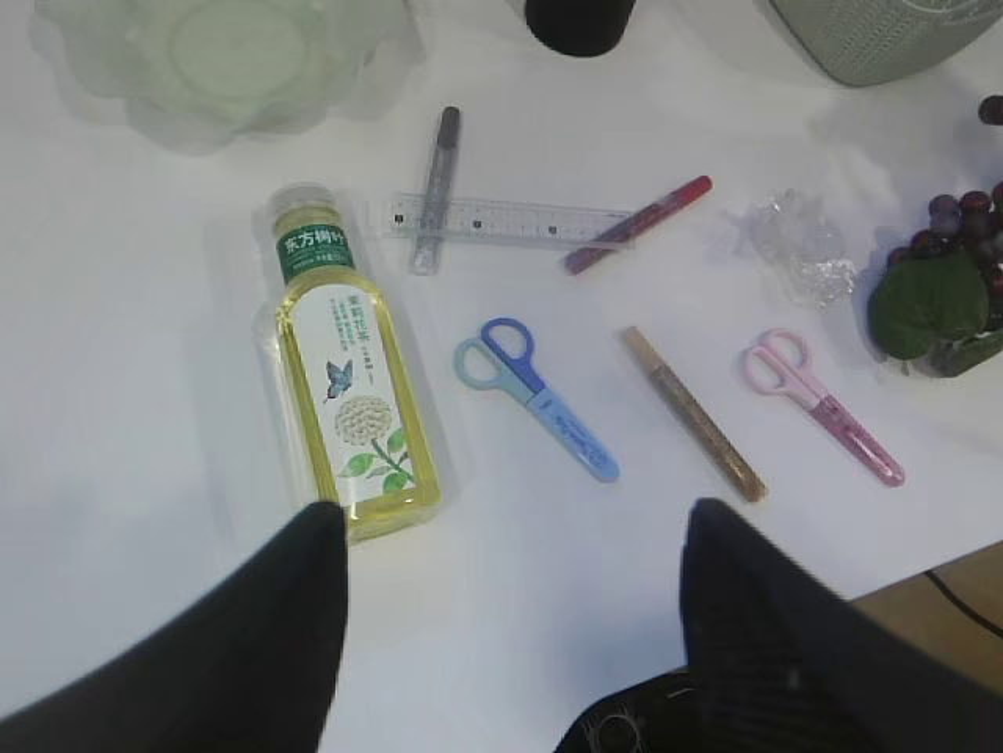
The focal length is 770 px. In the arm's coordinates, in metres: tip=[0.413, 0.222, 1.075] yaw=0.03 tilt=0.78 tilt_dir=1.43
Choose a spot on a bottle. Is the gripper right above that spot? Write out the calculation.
Bottle: pixel (353, 391)
Going straight down, the gripper lands at: (405, 637)
Gap right in the image: about -0.037 m
Gap up in the image: about 0.113 m
Image right, in the arm's axes = (cos(yaw), sin(yaw)) = (cos(0.03), sin(0.03)) = (1.000, 0.030)
Image up, in the arm's axes = (-sin(yaw), cos(yaw)) = (-0.030, 1.000)
Move = gap right * image right + gap up * image up = -0.037 * (1.000, 0.030) + 0.113 * (-0.030, 1.000) = (-0.040, 0.112) m
New position = tip + move = (0.413, 0.222) + (-0.040, 0.112) = (0.373, 0.334) m
Length of the move = sqrt((-0.040)^2 + 0.112^2) = 0.119 m
Lined up (within 0.02 m)? 0.119 >= 0.02, so no
